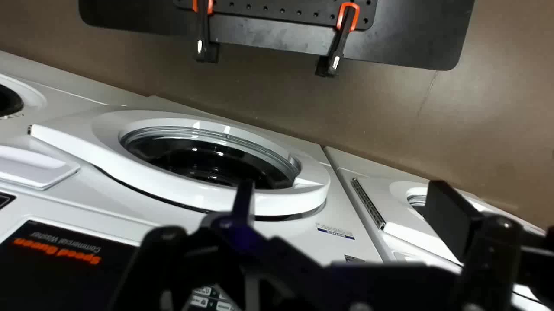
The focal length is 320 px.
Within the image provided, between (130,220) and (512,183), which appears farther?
(512,183)

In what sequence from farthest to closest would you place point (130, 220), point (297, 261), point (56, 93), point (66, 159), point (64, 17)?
point (64, 17)
point (56, 93)
point (66, 159)
point (130, 220)
point (297, 261)

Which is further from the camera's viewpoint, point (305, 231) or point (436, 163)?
point (436, 163)

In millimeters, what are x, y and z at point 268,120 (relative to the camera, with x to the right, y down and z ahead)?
(-41, -144, 1270)

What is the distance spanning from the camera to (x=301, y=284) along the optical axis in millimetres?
80

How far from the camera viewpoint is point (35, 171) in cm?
47.9

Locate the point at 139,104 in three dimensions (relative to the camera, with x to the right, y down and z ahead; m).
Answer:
(-0.461, -0.172, 1.050)

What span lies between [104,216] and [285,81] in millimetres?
906

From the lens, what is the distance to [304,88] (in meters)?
1.23

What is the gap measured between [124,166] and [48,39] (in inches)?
38.82

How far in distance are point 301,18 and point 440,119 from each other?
3.060ft

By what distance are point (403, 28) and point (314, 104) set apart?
2.285 ft

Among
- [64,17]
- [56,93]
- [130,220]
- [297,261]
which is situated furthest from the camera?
[64,17]

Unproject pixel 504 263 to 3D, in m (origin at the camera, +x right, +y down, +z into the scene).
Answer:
(0.062, 0.030, 0.087)

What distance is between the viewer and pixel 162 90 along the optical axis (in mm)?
1229

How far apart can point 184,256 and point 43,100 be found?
92.0 centimetres

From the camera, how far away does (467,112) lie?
126.0 centimetres

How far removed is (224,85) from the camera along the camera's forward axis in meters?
1.23

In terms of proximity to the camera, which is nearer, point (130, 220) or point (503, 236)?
point (503, 236)

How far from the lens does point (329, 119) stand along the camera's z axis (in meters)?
1.27

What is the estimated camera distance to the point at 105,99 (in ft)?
3.23

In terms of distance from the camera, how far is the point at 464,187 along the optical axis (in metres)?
1.37

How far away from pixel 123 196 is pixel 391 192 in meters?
0.67
